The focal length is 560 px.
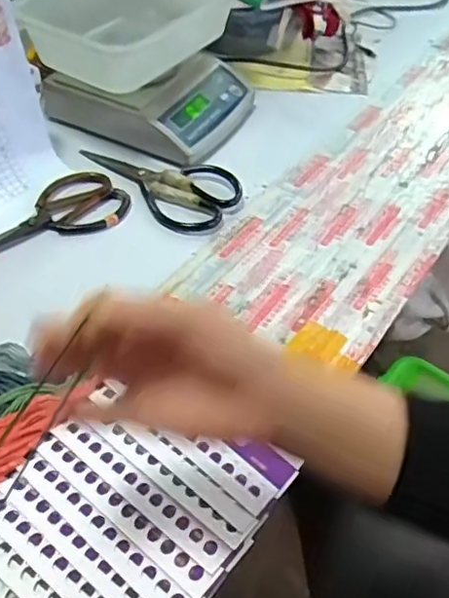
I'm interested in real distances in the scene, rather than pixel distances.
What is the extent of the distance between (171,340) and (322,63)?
79.4 centimetres

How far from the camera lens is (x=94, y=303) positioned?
0.292 meters

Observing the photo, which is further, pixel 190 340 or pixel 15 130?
pixel 15 130

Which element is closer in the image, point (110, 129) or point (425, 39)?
point (110, 129)

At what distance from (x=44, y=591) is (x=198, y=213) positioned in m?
0.423

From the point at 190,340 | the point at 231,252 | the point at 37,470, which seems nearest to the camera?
the point at 190,340

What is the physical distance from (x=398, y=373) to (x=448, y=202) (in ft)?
1.720

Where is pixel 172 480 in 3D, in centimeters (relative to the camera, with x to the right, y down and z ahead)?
(-4.1, 14.2, 43.4)

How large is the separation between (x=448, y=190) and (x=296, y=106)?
0.267m

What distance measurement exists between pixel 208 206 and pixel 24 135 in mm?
239

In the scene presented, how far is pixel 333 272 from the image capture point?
24.28 inches

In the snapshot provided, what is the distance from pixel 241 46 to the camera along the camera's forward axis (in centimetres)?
88.9

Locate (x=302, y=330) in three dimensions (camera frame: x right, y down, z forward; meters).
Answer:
(0.073, 0.031, 0.546)

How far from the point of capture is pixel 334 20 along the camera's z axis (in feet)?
3.223

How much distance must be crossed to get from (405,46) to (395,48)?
23 millimetres

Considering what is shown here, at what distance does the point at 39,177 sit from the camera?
68.6 centimetres

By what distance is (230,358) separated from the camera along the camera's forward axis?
301 millimetres

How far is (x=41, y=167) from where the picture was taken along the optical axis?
68.8 cm

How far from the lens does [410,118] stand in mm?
842

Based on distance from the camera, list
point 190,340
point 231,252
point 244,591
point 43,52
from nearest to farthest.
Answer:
point 190,340
point 231,252
point 43,52
point 244,591

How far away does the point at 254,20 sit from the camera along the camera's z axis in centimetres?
88.1

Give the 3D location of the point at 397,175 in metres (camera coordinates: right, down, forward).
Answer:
(0.218, -0.155, 0.745)

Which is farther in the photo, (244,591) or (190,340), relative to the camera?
(244,591)
